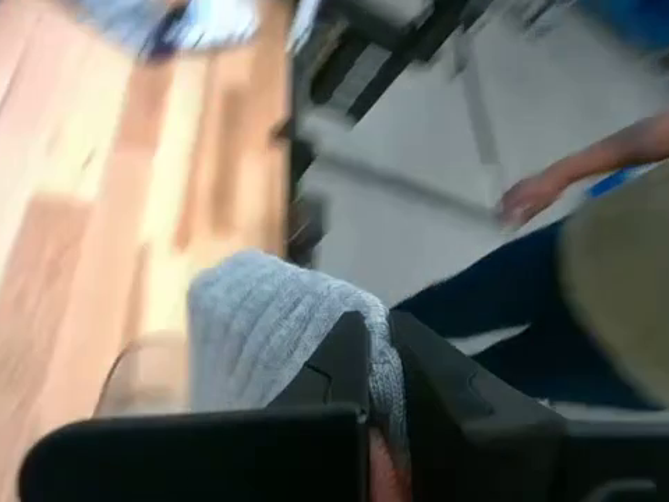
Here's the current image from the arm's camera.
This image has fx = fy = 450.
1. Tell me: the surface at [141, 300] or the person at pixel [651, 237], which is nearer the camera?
The surface at [141, 300] is in front.
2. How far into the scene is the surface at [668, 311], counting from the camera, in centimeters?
I'd say 57.9 centimeters.
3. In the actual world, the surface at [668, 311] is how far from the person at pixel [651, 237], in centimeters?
10.1 centimeters or so.
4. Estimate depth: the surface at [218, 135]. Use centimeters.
I'd say 52.4 centimeters.
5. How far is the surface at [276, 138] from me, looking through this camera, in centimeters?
The depth is 56.7 centimeters.
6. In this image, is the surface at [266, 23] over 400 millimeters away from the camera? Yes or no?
yes
